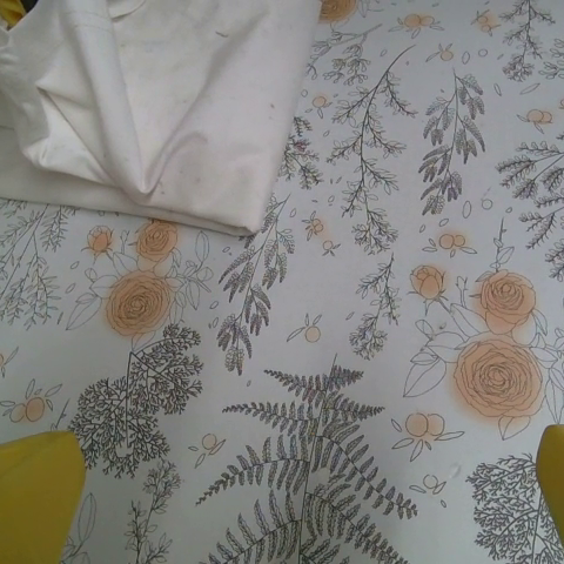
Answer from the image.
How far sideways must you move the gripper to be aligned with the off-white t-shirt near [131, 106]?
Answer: 10.7 cm to the left to line up with the off-white t-shirt near [131, 106].
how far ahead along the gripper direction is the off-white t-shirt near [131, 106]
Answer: Looks like 23.0 cm.
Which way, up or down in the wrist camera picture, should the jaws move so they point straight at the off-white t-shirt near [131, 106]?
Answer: Head up to aim at the off-white t-shirt near [131, 106].
